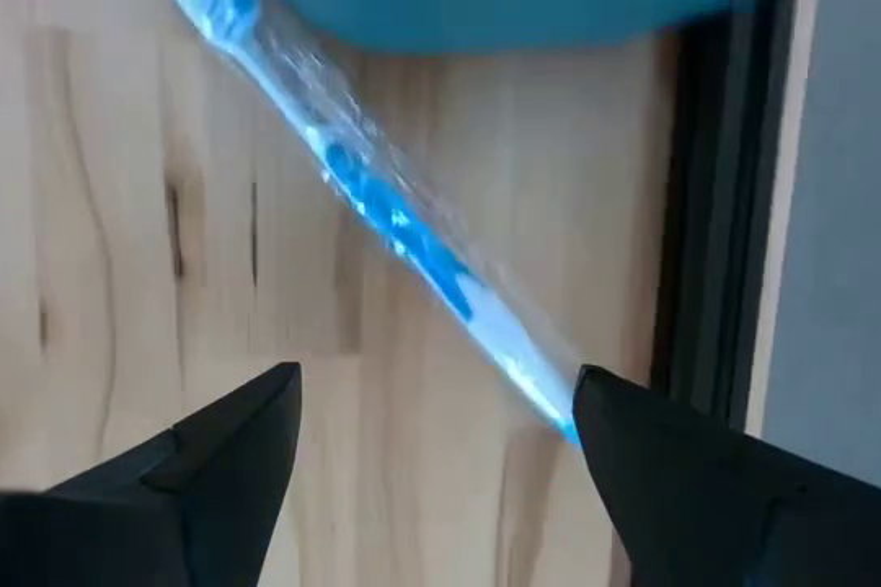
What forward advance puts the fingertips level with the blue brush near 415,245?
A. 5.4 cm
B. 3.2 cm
A. 5.4 cm
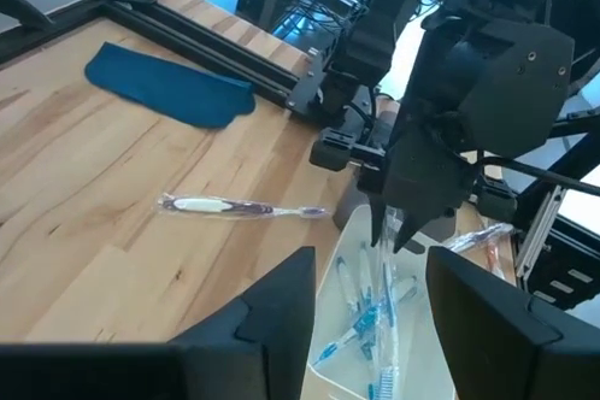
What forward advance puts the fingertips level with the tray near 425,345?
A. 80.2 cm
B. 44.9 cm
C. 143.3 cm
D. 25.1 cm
D. 25.1 cm
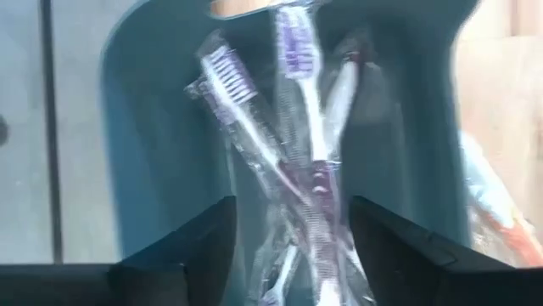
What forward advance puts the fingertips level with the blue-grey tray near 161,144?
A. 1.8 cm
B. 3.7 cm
B. 3.7 cm
